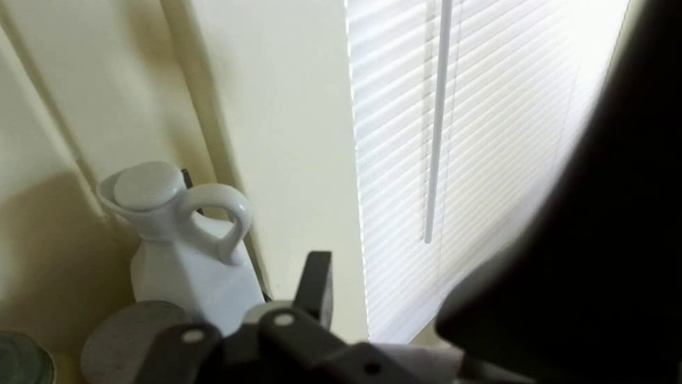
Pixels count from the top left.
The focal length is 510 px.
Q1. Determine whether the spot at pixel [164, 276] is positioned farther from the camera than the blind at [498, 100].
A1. no

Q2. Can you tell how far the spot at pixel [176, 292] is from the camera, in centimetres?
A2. 22.7 centimetres

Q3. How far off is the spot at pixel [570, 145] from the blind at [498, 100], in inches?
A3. 16.7 inches

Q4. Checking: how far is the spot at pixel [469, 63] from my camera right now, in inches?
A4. 22.9 inches

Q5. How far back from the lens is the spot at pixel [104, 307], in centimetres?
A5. 26.7 centimetres

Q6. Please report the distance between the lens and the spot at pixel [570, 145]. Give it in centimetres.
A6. 102.4 centimetres

